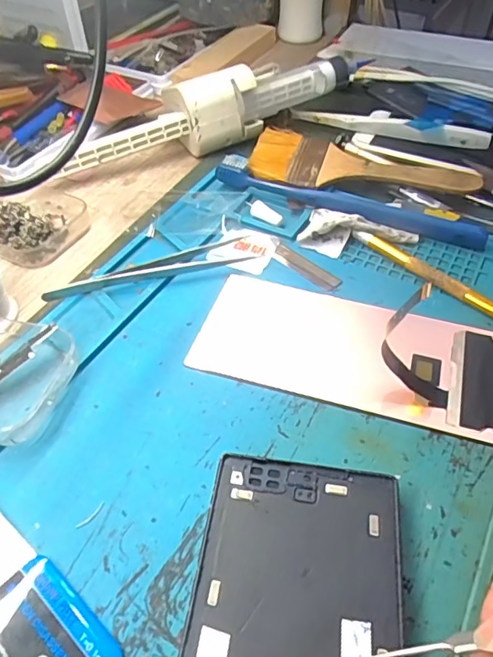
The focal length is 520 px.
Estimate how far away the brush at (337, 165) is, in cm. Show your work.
Edge pixels: (252, 149), (474, 192)
Physical span across the line of sight ≈ 16.5 cm
Apparent span = √((474 − 252)² + (192 − 149)²) = 226 px
Depth = focal length × physical span / apparent span = 520 × 16.5 / 226 = 38.0 cm
